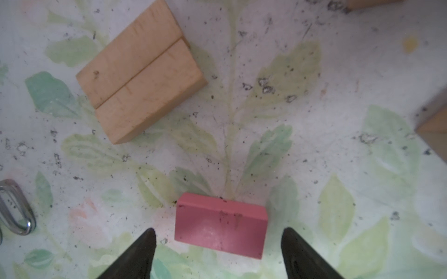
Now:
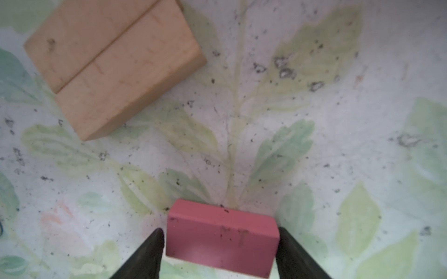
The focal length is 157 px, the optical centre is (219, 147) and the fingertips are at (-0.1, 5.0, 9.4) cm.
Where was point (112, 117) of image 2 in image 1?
[136, 126]
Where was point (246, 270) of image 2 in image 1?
[242, 251]
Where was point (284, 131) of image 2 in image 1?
[269, 134]
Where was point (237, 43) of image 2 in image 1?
[230, 69]
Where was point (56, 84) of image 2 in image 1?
[97, 102]
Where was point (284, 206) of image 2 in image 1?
[273, 196]
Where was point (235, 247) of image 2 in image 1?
[231, 230]
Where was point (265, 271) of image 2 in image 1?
[258, 251]
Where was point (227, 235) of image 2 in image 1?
[225, 219]
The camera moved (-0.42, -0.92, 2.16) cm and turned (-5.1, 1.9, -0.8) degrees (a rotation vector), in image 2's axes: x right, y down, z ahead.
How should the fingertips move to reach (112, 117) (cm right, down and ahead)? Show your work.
Same point in image 1: (136, 126)
Lens distortion: small
With the camera's turn undone = (136, 126) rotated by (5.1, -1.9, 0.8) degrees = (128, 110)
Parallax in x = 128 - 112 = 16 px
Pixels from centre = 128 - 219 = -91 px
Depth = (focal length * move right - pixels from centre * move ahead) / parallax = (157 * (-0.42) - (-91) * 2.16) / 16 = (-65.94 - (-196.56)) / 16 = 130.62 / 16 = 8.2 cm
Right of the camera = (x - centre x) * depth / focal length = (112 - 219) * 8.2 / 157 = -5.6 cm
Down from the camera = (y - centre y) * depth / focal length = (117 - 147) * 8.2 / 157 = -1.6 cm
From the fingertips = (right, down, depth) - fingertips = (-5.6, -1.6, 8.2) - (-0.1, 5.0, 9.4) = (-5.5, -6.6, -1.2) cm
Would the fingertips close on that exact spot? no
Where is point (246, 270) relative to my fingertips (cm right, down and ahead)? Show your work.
Same point in image 1: (242, 251)
Lens distortion: small
With the camera's turn undone = (242, 251) rotated by (5.1, -1.9, 0.8) degrees = (234, 232)
Parallax in y = 232 - 270 = -38 px
Pixels from centre = 232 - 147 = 85 px
Depth = (focal length * move down - pixels from centre * move ahead) / parallax = (157 * (-0.92) - 85 * 2.16) / (-38) = (-144.44 - 183.6) / (-38) = -328.04 / (-38) = 8.6 cm
Right of the camera: about 1.5 cm
Down from the camera: about 6.3 cm
From the fingertips = (right, down, depth) - fingertips = (1.5, 6.3, 8.6) - (-0.1, 5.0, 9.4) = (1.6, 1.3, -0.8) cm
Would the fingertips close on that exact spot? yes
